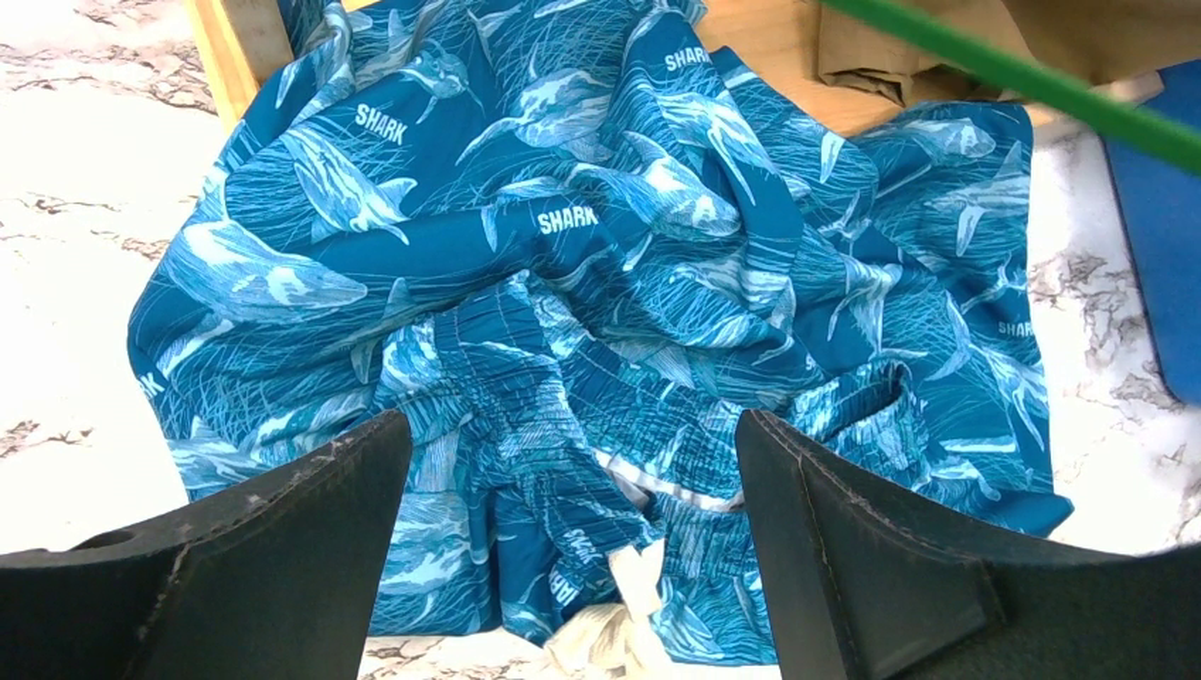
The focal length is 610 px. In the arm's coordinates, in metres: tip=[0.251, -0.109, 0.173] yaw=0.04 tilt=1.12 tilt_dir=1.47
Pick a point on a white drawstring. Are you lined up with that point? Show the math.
White drawstring: at (606, 645)
Spot straight below the gripper: (518, 451)
Error right in the picture ≈ 0.051 m
Error up in the picture ≈ -0.085 m
Picture right, in the arm's axes = (cos(yaw), sin(yaw)) = (cos(0.04), sin(0.04)) = (0.999, 0.040)
Picture up, in the arm's axes = (-sin(yaw), cos(yaw)) = (-0.040, 0.999)
Move = error right * picture right + error up * picture up = 0.051 * (0.999, 0.040) + (-0.085) * (-0.040, 0.999) = (0.054, -0.083) m
Goal = tip + move = (0.251, -0.109) + (0.054, -0.083) = (0.305, -0.192) m
Length of the move = sqrt(0.054^2 + (-0.083)^2) = 0.099 m
Lined up (within 0.02 m)? 0.099 >= 0.02, so no
